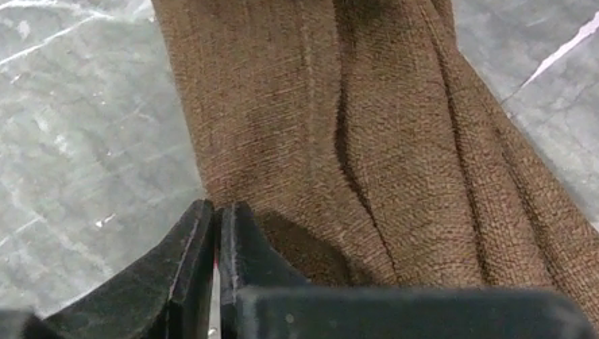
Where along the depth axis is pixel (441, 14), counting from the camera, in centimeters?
17
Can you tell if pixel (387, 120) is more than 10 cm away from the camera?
yes
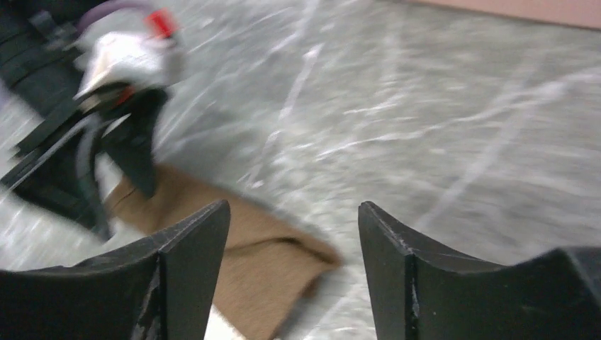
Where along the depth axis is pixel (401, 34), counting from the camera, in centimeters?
32
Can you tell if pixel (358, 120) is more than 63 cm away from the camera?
no
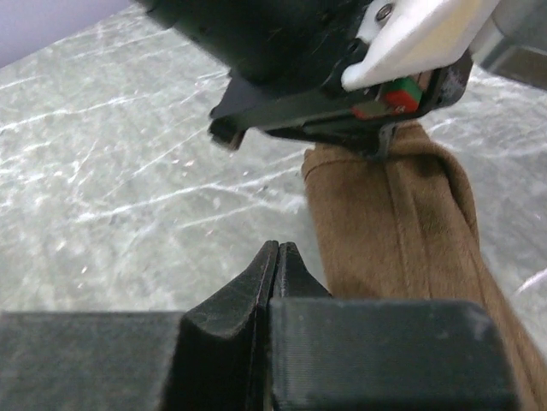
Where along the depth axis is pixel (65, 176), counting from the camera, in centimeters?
32
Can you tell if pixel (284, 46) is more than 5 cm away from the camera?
yes
